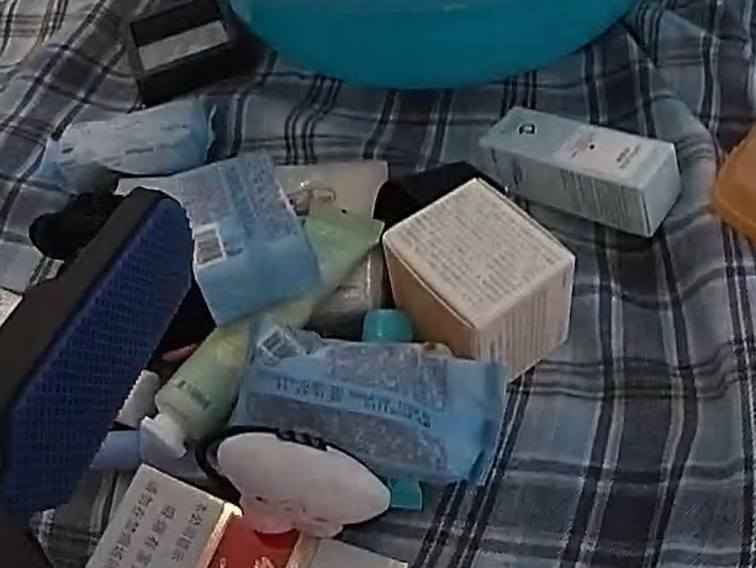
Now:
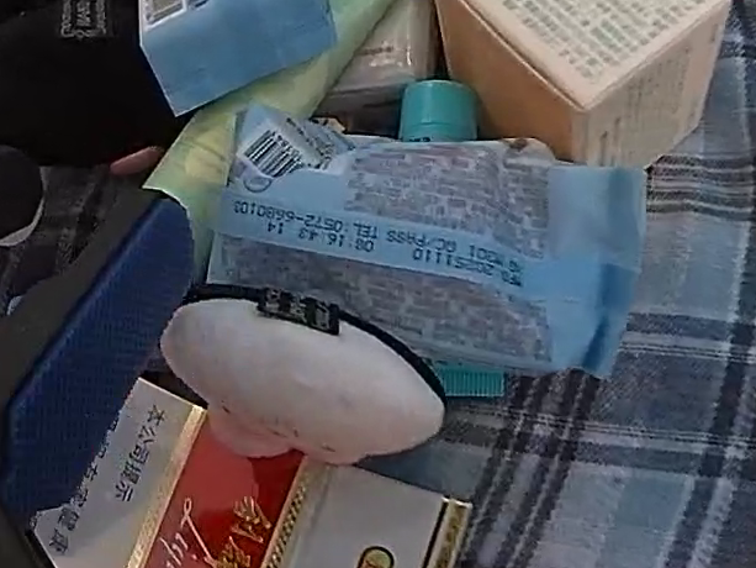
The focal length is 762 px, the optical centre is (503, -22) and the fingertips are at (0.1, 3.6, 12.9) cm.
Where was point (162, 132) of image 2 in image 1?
[203, 332]
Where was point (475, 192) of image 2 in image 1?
[402, 372]
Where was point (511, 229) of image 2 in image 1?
[424, 394]
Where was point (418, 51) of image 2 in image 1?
[375, 290]
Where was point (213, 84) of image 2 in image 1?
[244, 305]
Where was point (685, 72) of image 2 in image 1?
[545, 306]
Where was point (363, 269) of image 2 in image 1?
[333, 412]
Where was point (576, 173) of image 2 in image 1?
[465, 364]
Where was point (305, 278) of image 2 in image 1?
[297, 419]
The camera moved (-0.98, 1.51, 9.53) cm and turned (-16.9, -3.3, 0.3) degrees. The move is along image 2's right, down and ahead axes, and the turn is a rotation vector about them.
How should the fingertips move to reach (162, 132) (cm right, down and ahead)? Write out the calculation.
Match in image 1: (203, 332)
Lens distortion: too large to triangulate
Estimated depth ≈ 16.7 cm
Right of the camera ≈ -8.2 cm
Down from the camera ≈ 3.7 cm
From the fingertips = (right, down, depth) - fingertips = (-8.2, 3.7, 16.7) - (0.1, 3.6, 12.9) = (-8.3, 0.1, 3.8) cm
Between the fingers? no
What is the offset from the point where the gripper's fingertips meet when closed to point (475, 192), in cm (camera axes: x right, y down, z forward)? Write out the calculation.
Match in image 1: (402, 372)
Lens distortion: too large to triangulate
Estimated depth ≈ 12.9 cm
Right of the camera = (x - centre x) · depth / focal length = (475 - 503) · 12.9 / 762 = -0.5 cm
Down from the camera = (y - centre y) · depth / focal length = (192 - (-22)) · 12.9 / 762 = 3.6 cm
From the fingertips = (right, down, depth) - fingertips = (-0.5, 3.6, 12.9) - (0.1, 3.6, 12.9) = (-0.6, 0.0, 0.0) cm
Between the fingers? yes
